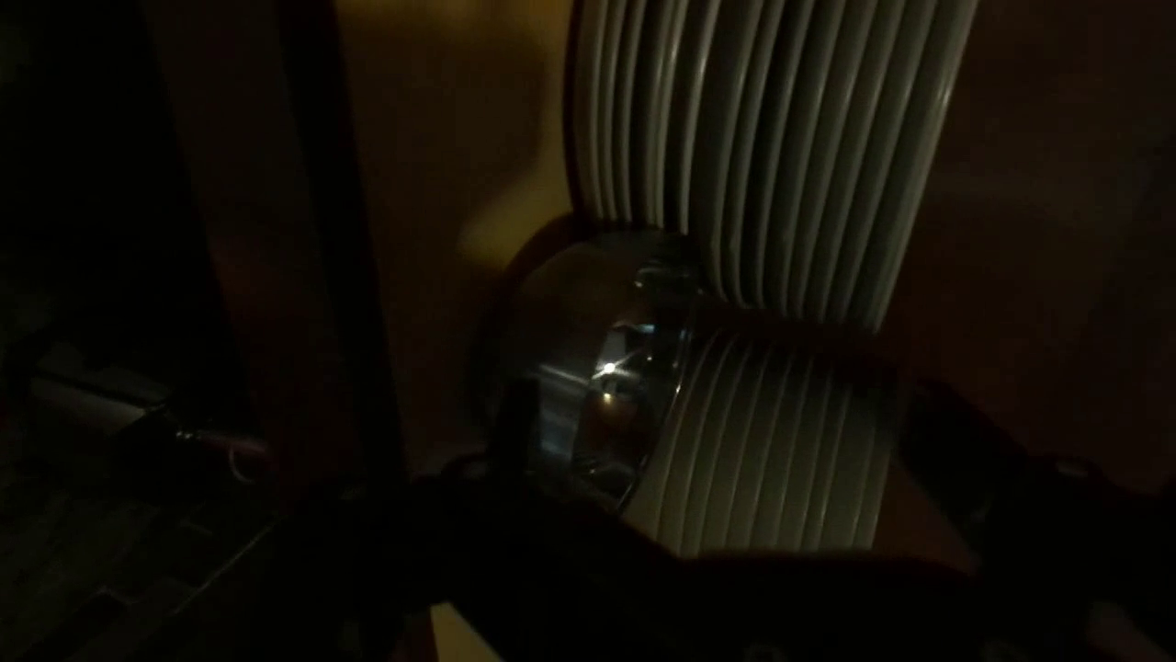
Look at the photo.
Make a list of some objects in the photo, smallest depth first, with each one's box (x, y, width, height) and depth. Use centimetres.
- white plate: [826, 0, 109, 326], 20.3 cm
- white plate: [805, 0, 101, 322], 20.7 cm
- white plate: [857, 0, 121, 331], 20.9 cm
- white plate: [787, 0, 90, 319], 21.1 cm
- shiny metal bowl: [484, 232, 213, 277], 21.9 cm
- white plate: [718, 0, 67, 306], 22.6 cm
- white plate: [628, 0, 49, 227], 23.4 cm
- white plate: [684, 0, 79, 299], 23.6 cm
- white plate: [612, 0, 34, 226], 23.6 cm
- white plate: [758, 0, 87, 314], 23.6 cm
- white plate: [597, 0, 32, 223], 24.1 cm
- white plate: [665, 0, 56, 234], 24.3 cm
- white plate: [728, 0, 86, 307], 24.6 cm
- white plate: [647, 0, 43, 228], 24.8 cm
- white plate: [573, 0, 35, 220], 25.3 cm
- white plate: [799, 371, 53, 181], 32.8 cm
- white plate: [748, 357, 70, 192], 32.9 cm
- white plate: [774, 363, 59, 189], 33.2 cm
- white plate: [679, 337, 71, 220], 33.8 cm
- white plate: [722, 350, 83, 199], 35.6 cm

